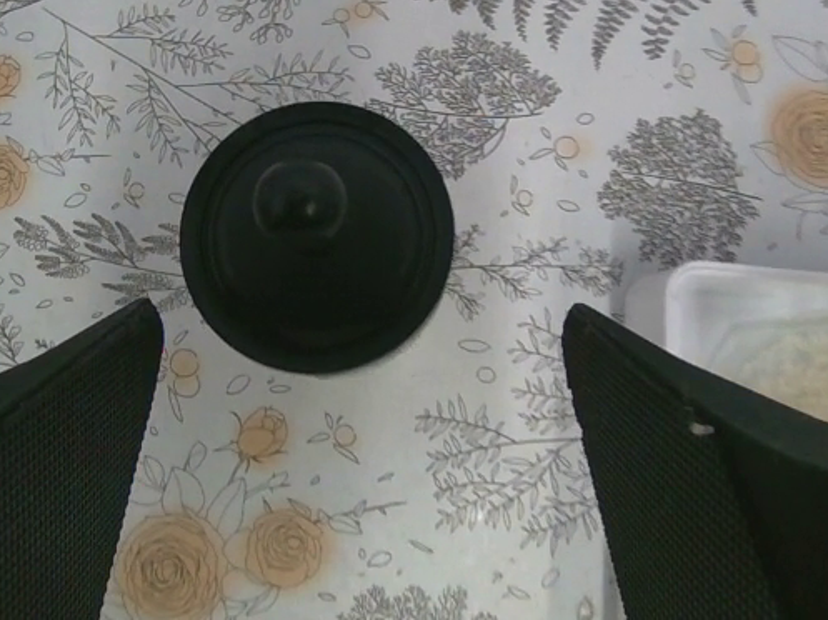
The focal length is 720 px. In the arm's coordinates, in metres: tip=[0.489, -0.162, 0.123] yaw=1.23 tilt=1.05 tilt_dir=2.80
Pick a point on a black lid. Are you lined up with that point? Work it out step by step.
Black lid: at (315, 220)
Where the gripper would land if lowered vertically: (364, 319)
Gap right in the picture ≈ -0.009 m
Gap up in the picture ≈ 0.015 m
Picture right, in the arm's axes = (cos(yaw), sin(yaw)) = (cos(1.23), sin(1.23)) = (0.334, 0.942)
Picture up, in the arm's axes = (-sin(yaw), cos(yaw)) = (-0.942, 0.334)
Move = gap right × picture right + gap up × picture up = -0.009 × (0.334, 0.942) + 0.015 × (-0.942, 0.334) = (-0.017, -0.003) m
Goal = tip + move = (0.489, -0.162) + (-0.017, -0.003) = (0.472, -0.165) m
Length of the move = √((-0.017)² + (-0.003)²) = 0.017 m
Lined up (within 0.02 m)? 0.017 < 0.02, so yes
